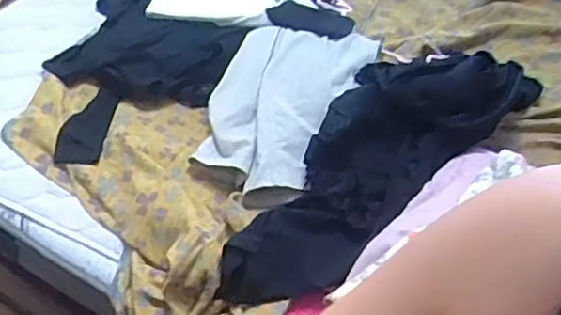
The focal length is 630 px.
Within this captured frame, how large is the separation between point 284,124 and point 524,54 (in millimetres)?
692

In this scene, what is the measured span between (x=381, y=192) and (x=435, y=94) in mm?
228

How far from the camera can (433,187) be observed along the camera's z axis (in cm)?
112.2

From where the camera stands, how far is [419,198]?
1.117 meters

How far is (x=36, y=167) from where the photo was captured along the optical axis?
3.905ft

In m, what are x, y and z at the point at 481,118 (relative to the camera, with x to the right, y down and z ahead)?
(0.385, -0.076, 1.199)

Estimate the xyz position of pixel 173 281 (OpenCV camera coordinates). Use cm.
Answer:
(-16.4, 19.0, 96.0)

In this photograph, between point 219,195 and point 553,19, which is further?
point 553,19

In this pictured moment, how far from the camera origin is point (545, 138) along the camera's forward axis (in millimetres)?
1331

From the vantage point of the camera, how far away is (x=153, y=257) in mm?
1049

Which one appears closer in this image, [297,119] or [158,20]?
[297,119]

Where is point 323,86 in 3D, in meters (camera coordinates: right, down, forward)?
(0.087, -0.142, 1.261)

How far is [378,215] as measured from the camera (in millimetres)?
1125

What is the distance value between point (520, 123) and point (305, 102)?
49.4 centimetres

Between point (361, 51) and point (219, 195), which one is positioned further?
point (361, 51)

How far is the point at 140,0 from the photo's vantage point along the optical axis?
1.483 metres

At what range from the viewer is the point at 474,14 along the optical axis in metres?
1.608

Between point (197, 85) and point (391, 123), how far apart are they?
426 mm

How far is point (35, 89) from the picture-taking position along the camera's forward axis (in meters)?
1.292

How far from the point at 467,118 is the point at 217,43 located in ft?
1.850

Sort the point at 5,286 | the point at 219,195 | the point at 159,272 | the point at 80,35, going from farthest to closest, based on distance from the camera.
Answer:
the point at 80,35, the point at 5,286, the point at 219,195, the point at 159,272

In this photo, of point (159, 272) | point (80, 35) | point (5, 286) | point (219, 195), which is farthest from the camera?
point (80, 35)

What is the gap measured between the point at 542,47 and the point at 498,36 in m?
0.113
